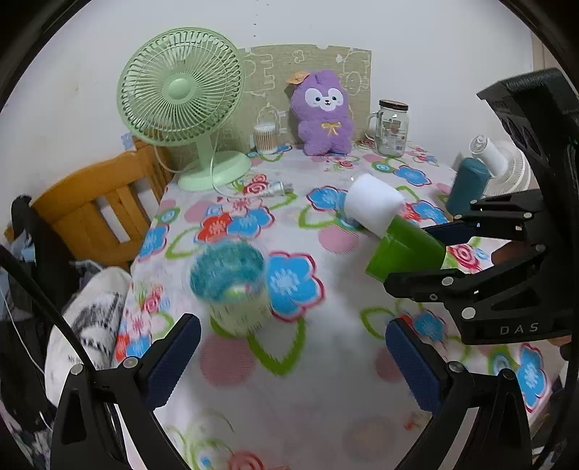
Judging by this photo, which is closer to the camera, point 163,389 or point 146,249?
point 163,389

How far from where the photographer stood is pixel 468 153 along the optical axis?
652mm

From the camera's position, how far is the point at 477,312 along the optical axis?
77mm

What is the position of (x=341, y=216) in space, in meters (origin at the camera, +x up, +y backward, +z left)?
(0.053, -0.322, -0.074)

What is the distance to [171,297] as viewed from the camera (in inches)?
9.43

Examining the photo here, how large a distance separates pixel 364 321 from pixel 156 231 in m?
0.348

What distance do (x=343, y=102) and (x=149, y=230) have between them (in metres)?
0.494

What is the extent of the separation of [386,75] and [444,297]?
0.643 meters

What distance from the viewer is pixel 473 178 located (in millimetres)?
234

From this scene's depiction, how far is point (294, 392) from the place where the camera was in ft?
0.542

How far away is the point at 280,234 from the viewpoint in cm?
30.3

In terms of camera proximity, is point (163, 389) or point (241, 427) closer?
point (163, 389)

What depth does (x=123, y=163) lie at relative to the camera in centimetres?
41.9

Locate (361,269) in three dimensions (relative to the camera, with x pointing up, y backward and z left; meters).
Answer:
(-0.020, -0.252, -0.082)

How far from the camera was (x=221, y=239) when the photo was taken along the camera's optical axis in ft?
1.004

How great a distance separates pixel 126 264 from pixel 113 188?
301 mm

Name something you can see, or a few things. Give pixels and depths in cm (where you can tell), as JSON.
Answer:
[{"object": "blurred clear cup", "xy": [232, 286]}, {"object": "white cup", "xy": [373, 203], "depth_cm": 25.7}]

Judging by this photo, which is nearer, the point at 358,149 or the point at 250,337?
the point at 250,337
